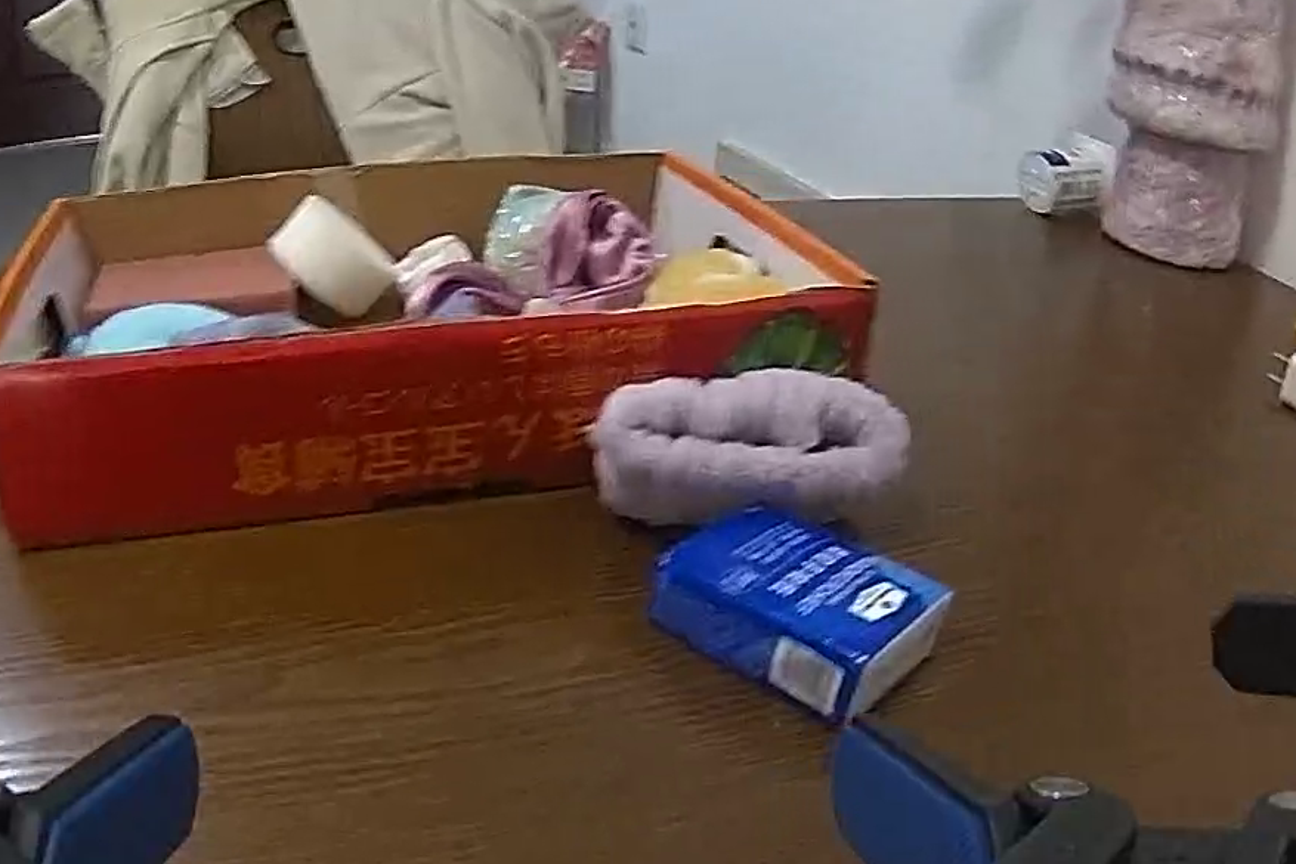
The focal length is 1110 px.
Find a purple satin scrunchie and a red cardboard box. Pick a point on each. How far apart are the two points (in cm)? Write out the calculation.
Purple satin scrunchie: pixel (800, 442), depth ≈ 33.9 cm
Red cardboard box: pixel (396, 409), depth ≈ 36.2 cm
Offset in the image plane ≈ 12.9 cm
Depth offset = 36.2 - 33.9 = 2.3 cm
Distance = sqrt(offset in the image plane^2 + depth offset^2) = sqrt(12.9^2 + 2.3^2) = 13.1 cm
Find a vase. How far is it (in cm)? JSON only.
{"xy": [1202, 42], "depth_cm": 58.5}
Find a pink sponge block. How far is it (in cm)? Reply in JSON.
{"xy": [241, 282], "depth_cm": 49.4}
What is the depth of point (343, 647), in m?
0.318
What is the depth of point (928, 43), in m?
1.055
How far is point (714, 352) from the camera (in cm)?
38.1
